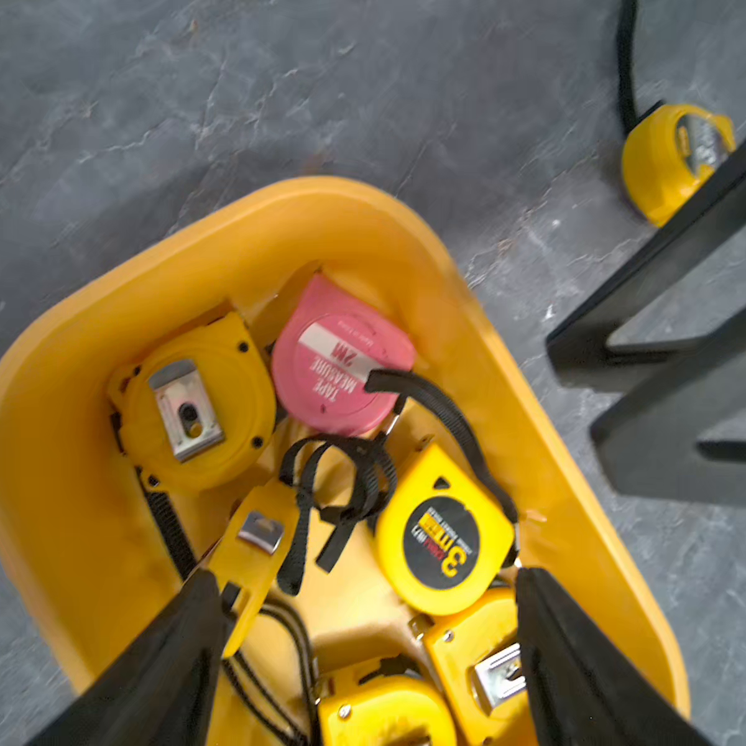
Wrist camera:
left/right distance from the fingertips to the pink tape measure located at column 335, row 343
left: 1.2 centimeters
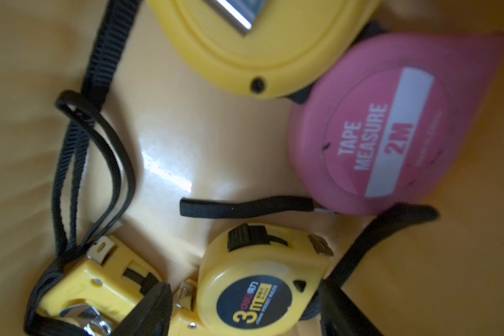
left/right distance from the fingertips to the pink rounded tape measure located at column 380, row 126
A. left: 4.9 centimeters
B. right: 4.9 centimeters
B
